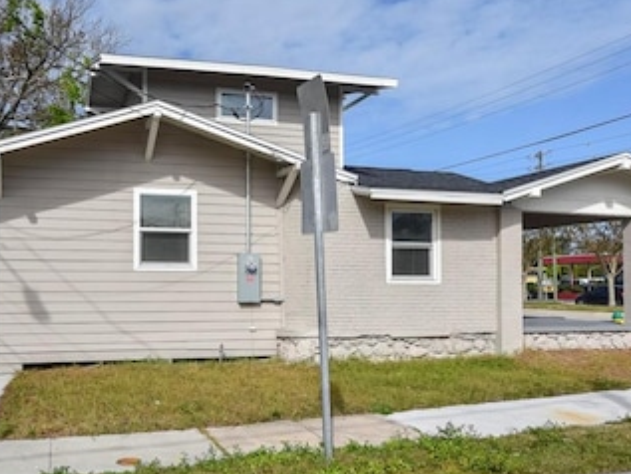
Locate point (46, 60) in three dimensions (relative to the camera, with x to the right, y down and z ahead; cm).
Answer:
(-806, -528, 2137)

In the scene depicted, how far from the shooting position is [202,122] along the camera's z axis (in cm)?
1107

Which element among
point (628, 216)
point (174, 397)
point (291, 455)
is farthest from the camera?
point (628, 216)

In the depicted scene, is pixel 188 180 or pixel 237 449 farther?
pixel 188 180

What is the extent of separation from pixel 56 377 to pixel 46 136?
3428 mm

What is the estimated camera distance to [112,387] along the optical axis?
365 inches

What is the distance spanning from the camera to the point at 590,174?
1362 cm

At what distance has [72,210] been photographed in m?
11.0

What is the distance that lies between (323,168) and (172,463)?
2.75 m

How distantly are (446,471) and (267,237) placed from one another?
6.80 metres

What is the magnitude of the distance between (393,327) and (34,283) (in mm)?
5750

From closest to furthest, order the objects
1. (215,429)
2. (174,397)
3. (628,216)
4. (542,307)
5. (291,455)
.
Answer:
(291,455)
(215,429)
(174,397)
(628,216)
(542,307)

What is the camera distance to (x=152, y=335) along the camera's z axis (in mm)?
11378

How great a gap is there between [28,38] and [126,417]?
658 inches

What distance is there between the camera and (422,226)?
41.8ft

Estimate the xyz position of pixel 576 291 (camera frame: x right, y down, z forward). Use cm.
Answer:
(1932, 405, 5670)

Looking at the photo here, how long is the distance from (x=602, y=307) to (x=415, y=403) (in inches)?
1300

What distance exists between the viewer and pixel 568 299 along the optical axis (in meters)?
54.3

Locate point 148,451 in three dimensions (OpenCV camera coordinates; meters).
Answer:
(-1.50, 1.91, 6.53)

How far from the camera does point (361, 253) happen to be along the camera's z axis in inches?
481

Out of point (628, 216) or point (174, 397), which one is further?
point (628, 216)

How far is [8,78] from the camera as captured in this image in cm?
2093

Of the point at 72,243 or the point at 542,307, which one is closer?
the point at 72,243
